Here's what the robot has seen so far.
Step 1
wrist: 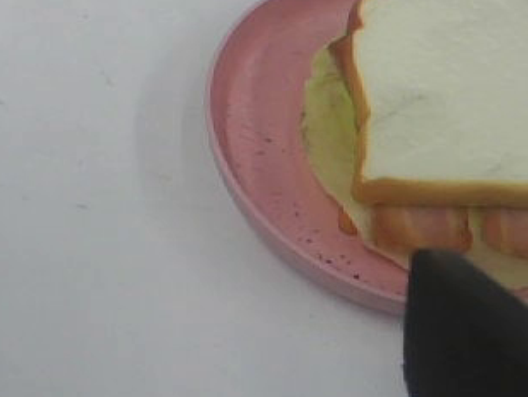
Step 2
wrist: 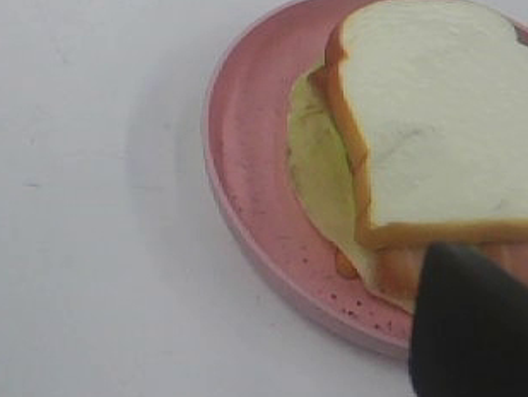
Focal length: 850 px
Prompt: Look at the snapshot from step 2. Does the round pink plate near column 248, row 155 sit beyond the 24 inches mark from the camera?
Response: Nope

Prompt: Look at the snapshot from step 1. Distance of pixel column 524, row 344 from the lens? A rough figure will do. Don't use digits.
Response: Four inches

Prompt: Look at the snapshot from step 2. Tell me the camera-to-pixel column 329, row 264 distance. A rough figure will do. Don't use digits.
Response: Sixteen inches

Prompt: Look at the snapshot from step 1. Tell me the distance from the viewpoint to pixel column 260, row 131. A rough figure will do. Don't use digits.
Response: Eighteen inches

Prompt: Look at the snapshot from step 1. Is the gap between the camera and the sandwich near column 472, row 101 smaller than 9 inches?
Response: Nope

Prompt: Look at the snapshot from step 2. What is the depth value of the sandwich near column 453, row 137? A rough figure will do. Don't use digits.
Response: Sixteen inches

